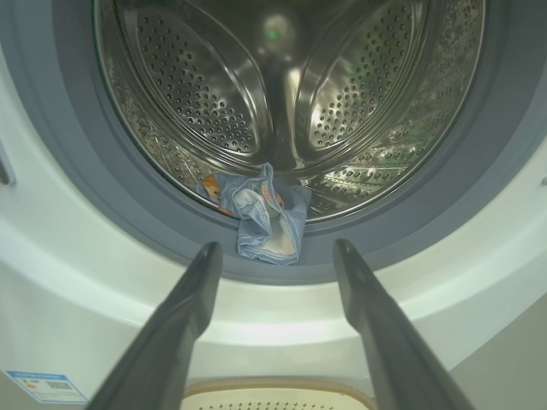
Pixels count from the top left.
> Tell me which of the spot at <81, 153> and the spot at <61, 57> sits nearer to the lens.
The spot at <61, 57>.
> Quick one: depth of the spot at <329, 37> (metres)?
0.404 m.
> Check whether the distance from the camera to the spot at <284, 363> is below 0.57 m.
Yes.
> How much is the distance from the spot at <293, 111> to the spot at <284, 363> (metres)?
0.371 m.
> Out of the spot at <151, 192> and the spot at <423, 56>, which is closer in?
The spot at <151, 192>.
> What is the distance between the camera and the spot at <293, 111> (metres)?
0.472 m.
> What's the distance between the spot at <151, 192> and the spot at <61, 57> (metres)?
0.107 m.
